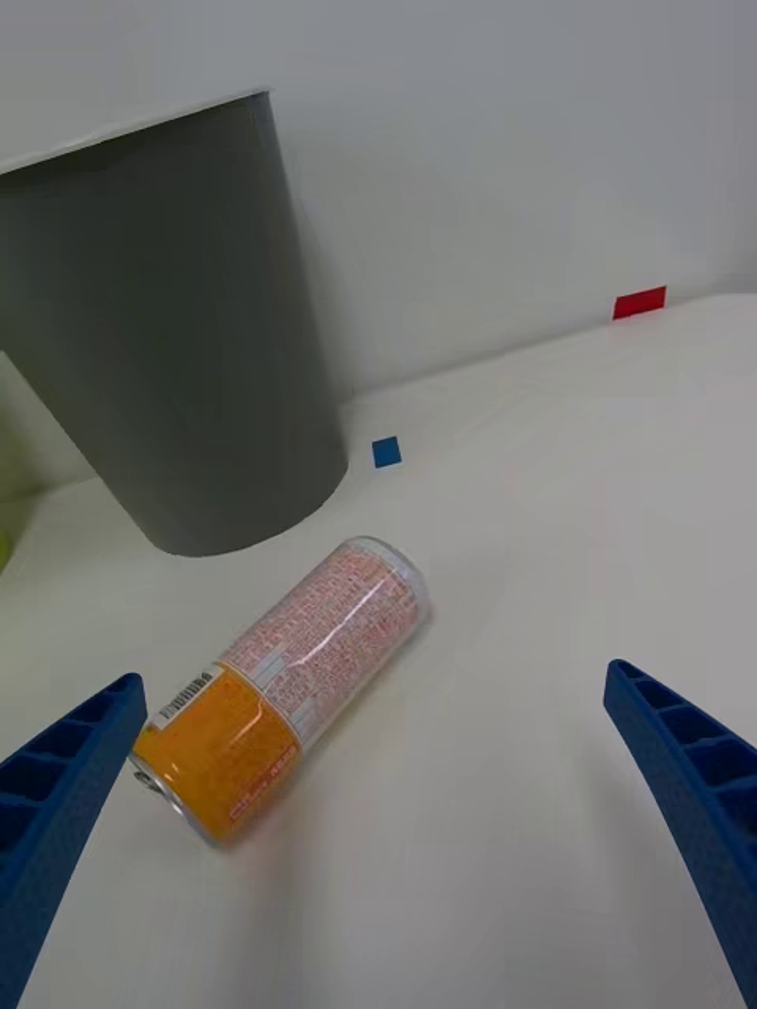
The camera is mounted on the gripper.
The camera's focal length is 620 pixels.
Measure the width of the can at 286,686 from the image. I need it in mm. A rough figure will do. 50
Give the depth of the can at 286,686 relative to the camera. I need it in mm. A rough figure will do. 236
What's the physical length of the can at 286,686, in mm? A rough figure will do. 132
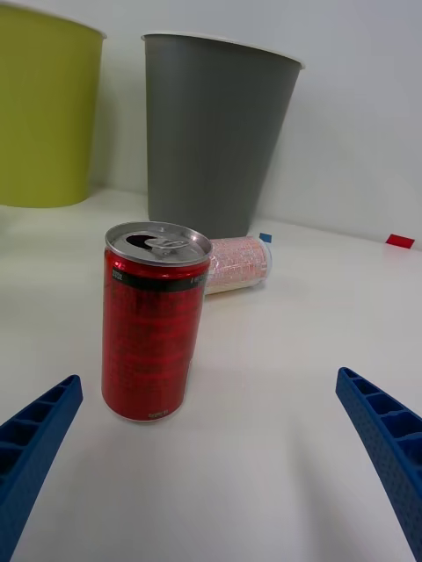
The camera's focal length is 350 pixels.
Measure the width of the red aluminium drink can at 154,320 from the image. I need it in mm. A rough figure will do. 48
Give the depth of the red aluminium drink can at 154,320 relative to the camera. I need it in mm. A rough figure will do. 160
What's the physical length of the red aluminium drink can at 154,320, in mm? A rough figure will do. 113
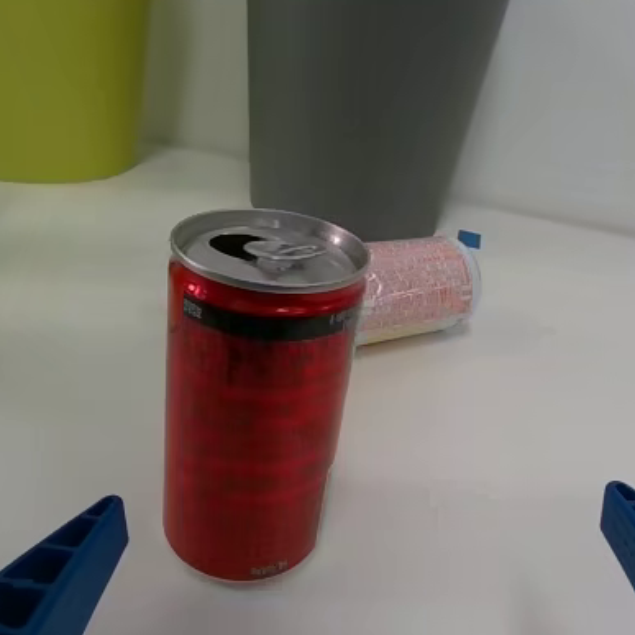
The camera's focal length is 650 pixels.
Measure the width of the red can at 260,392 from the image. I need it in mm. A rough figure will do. 49
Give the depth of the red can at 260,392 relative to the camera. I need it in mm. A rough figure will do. 160
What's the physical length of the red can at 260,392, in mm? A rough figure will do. 112
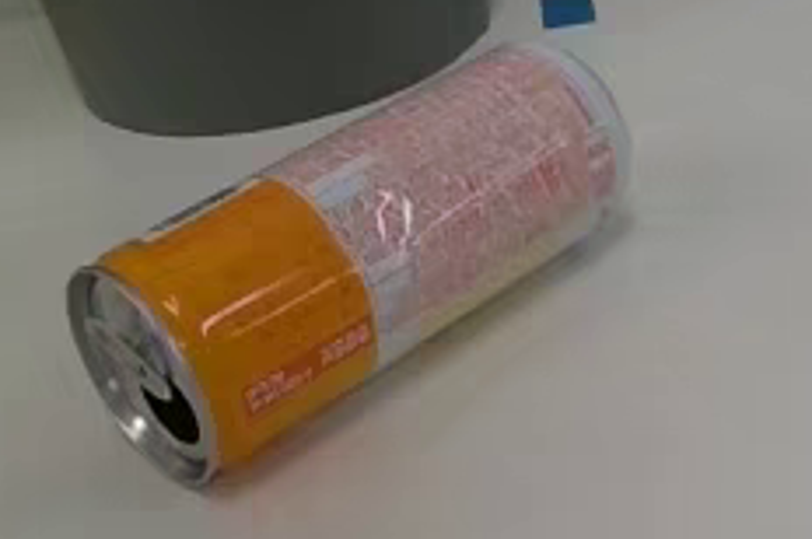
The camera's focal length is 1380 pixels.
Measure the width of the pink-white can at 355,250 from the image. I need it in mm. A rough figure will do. 51
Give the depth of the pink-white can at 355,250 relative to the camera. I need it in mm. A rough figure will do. 290
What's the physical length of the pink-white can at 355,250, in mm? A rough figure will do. 136
